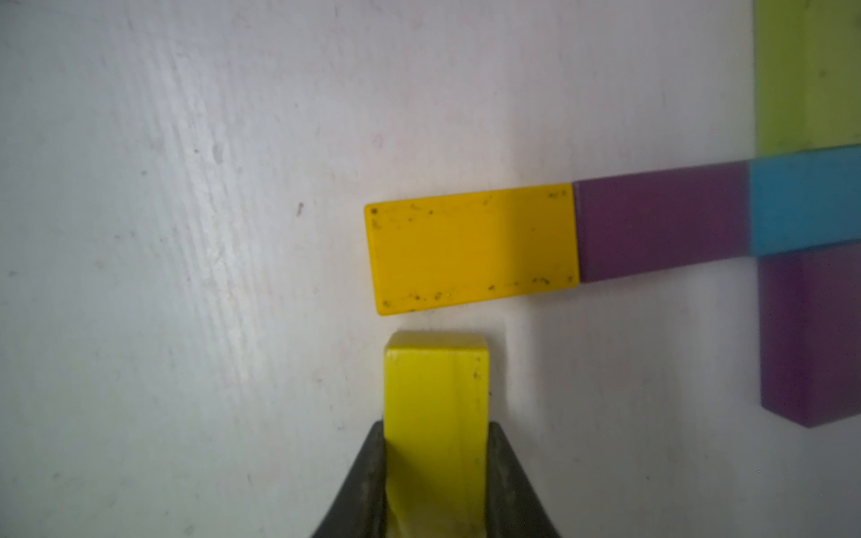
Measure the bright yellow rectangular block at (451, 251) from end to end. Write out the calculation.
Physical size ~ 6.0 cm
Edge pixels: (370, 260), (576, 238)
Apparent size = sqrt((576 - 370)**2 + (260 - 238)**2) = 207 px
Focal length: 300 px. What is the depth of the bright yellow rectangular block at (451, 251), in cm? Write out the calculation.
Depth = focal length * physical size / apparent size = 300 * 6.0 / 207 = 8.7 cm
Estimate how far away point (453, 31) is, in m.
0.09
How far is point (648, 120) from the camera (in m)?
0.10
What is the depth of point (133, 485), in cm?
8.8
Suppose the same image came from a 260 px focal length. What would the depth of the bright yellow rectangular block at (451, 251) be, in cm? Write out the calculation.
Depth = focal length * physical size / apparent size = 260 * 6.0 / 207 = 7.5 cm
